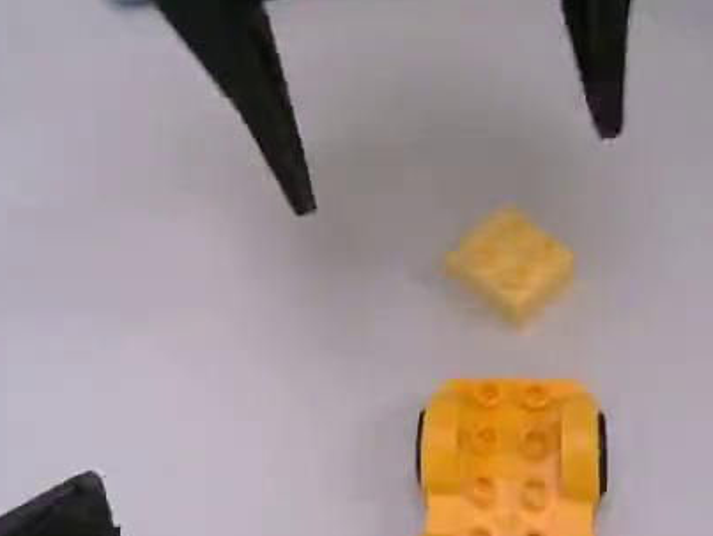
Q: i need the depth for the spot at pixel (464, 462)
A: 21.8 centimeters
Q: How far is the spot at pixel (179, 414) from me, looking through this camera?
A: 28.2 centimeters
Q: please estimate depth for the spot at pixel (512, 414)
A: 22.4 centimeters
